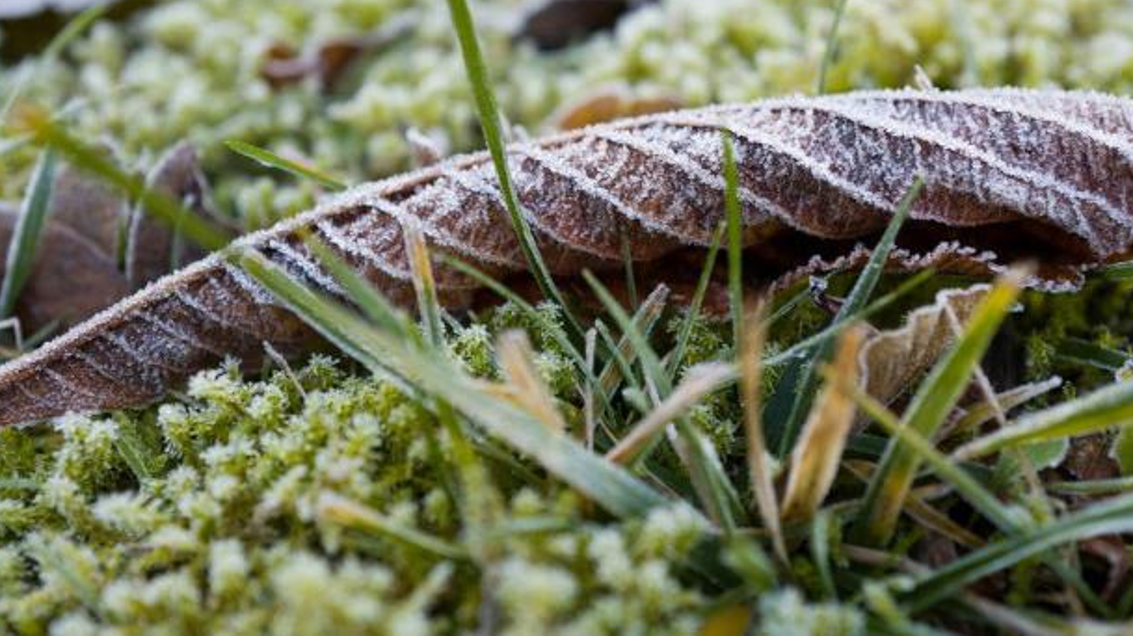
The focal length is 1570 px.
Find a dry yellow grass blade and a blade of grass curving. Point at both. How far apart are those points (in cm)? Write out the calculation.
Dry yellow grass blade: at (754, 421), depth ≈ 11.5 cm
Blade of grass curving: at (460, 393), depth ≈ 11.4 cm
Offset in the image plane ≈ 2.2 cm
Depth offset = 11.5 - 11.4 = 0.1 cm
Distance = √(offset in the image plane² + depth offset²) = √(2.2² + 0.1²) = 2.2 cm
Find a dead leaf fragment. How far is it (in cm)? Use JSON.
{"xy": [54, 268], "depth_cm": 15.5}
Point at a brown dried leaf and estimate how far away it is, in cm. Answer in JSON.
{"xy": [646, 211], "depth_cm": 13.5}
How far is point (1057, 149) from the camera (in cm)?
13.2
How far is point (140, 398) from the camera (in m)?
0.14
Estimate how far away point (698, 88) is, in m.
0.17
